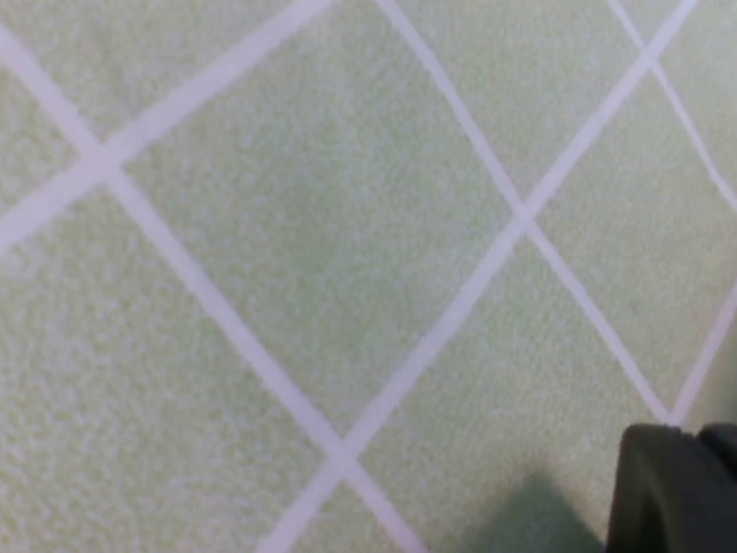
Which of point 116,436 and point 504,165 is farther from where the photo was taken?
point 504,165

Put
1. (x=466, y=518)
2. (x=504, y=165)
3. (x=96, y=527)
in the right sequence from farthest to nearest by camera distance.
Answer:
(x=504, y=165) > (x=466, y=518) > (x=96, y=527)

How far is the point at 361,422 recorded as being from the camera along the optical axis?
10.6 cm

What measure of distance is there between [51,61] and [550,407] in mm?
77

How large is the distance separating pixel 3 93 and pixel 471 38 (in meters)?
0.070

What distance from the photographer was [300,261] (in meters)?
0.106

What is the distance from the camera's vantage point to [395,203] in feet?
0.386

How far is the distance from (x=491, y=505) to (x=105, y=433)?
0.052 m

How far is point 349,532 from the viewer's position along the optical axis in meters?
0.101

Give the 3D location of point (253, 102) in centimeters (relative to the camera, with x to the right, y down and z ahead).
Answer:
(-1.3, -2.0, 10.7)

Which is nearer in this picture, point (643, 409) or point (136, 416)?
point (136, 416)

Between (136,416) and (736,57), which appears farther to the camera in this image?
(736,57)

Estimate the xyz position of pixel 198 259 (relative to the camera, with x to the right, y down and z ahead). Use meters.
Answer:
(-0.018, -0.002, 0.098)

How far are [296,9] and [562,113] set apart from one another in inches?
1.96

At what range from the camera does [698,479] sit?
3.76 inches

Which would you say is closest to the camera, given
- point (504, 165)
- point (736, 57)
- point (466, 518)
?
point (466, 518)

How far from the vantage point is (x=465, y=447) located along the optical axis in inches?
4.54

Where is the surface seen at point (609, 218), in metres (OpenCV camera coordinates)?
(0.038, -0.009, 0.146)

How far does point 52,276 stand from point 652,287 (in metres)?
0.098

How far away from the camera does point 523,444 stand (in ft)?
0.400

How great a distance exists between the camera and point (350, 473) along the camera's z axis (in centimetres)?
10.3

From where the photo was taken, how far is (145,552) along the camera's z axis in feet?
0.282
